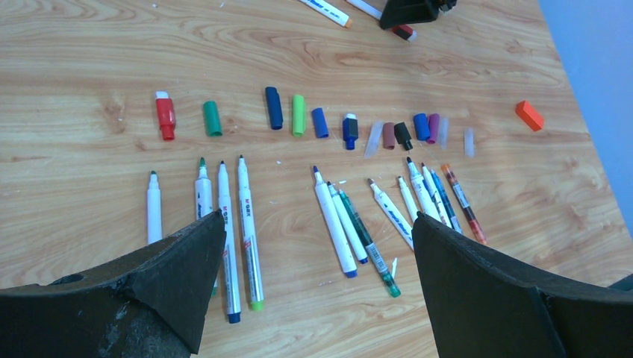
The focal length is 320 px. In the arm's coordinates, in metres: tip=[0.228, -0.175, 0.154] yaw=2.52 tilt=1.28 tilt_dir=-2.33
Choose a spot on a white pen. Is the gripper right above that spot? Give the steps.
White pen: pixel (249, 231)
Spot straight below the gripper: (247, 254)
Error right in the image ≈ 0.000 m
Error up in the image ≈ 0.019 m
Image right, in the arm's axes = (cos(yaw), sin(yaw)) = (cos(2.52), sin(2.52)) = (-0.813, 0.582)
Image up, in the arm's axes = (-sin(yaw), cos(yaw)) = (-0.582, -0.813)
Move = error right * image right + error up * image up = 0.000 * (-0.813, 0.582) + 0.019 * (-0.582, -0.813) = (-0.011, -0.015) m
Target = tip + move = (0.228, -0.175) + (-0.011, -0.015) = (0.217, -0.190) m
Length of the move = sqrt((-0.011)^2 + (-0.015)^2) = 0.019 m
Lined up (within 0.02 m)? 0.019 < 0.02, so yes
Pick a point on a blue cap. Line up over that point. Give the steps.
Blue cap: pixel (319, 121)
Spot straight below the gripper: (247, 254)
Error right in the image ≈ 0.060 m
Error up in the image ≈ 0.139 m
Image right, in the arm's axes = (cos(yaw), sin(yaw)) = (cos(2.52), sin(2.52)) = (-0.813, 0.582)
Image up, in the arm's axes = (-sin(yaw), cos(yaw)) = (-0.582, -0.813)
Move = error right * image right + error up * image up = 0.060 * (-0.813, 0.582) + 0.139 * (-0.582, -0.813) = (-0.130, -0.078) m
Target = tip + move = (0.228, -0.175) + (-0.130, -0.078) = (0.098, -0.253) m
Length of the move = sqrt((-0.130)^2 + (-0.078)^2) = 0.152 m
Lined up already (within 0.02 m)? 0.152 >= 0.02, so no
